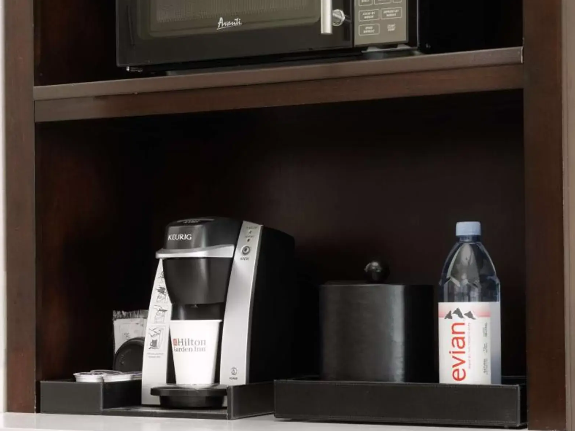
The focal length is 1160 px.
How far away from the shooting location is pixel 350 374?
5.20 feet

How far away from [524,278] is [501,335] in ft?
0.32

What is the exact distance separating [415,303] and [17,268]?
591 millimetres

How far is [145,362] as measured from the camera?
5.68ft

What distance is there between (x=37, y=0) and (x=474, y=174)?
725 mm

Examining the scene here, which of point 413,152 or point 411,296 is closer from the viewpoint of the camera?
point 411,296

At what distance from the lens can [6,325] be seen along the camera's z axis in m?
1.73

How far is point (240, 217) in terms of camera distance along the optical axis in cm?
201

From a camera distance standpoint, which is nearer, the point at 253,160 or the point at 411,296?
the point at 411,296

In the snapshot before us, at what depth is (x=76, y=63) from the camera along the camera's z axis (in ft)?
6.04

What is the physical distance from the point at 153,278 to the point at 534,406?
805 mm

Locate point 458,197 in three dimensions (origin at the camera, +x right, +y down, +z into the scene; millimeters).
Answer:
(273, -28, 1869)

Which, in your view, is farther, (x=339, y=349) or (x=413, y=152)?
(x=413, y=152)

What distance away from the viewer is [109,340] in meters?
1.90

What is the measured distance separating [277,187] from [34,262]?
0.47m

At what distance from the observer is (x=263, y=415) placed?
5.50 ft

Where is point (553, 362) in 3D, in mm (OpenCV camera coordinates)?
(326, 180, 1426)

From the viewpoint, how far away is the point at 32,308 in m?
1.72

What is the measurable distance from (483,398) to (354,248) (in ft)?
1.70

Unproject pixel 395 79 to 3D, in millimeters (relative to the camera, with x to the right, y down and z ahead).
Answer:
(141, -177, 1544)

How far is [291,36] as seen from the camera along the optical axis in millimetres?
1623
